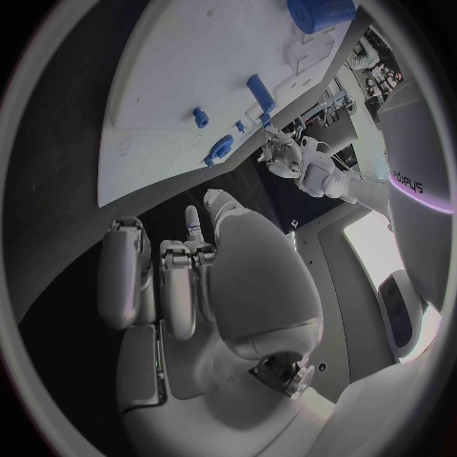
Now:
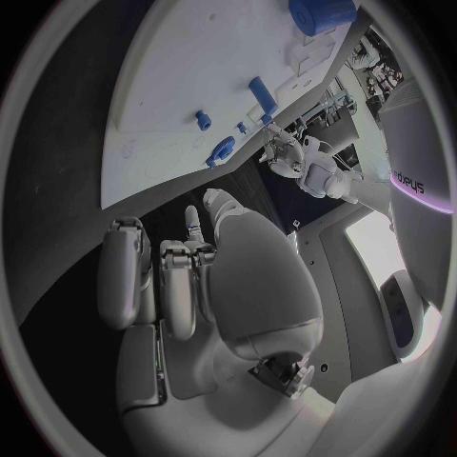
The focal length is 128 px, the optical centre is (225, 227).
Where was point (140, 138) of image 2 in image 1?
[137, 136]
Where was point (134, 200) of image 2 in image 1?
[132, 198]
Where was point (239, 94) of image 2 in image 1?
[237, 92]
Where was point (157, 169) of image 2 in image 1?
[155, 168]
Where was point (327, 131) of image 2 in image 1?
[325, 132]
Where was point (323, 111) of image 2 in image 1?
[322, 111]
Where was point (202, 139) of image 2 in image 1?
[200, 137]
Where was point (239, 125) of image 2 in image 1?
[237, 123]
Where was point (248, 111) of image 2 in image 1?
[247, 110]
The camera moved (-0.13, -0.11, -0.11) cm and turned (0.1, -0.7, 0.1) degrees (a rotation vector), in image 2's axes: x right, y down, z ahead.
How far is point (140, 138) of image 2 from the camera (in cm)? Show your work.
In image 1: (137, 136)
Lens distortion: too large to triangulate
Depth by eye: about 9.5 cm
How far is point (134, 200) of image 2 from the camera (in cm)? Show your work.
In image 1: (132, 198)
Lens distortion: too large to triangulate
Depth by eye: about 19.4 cm
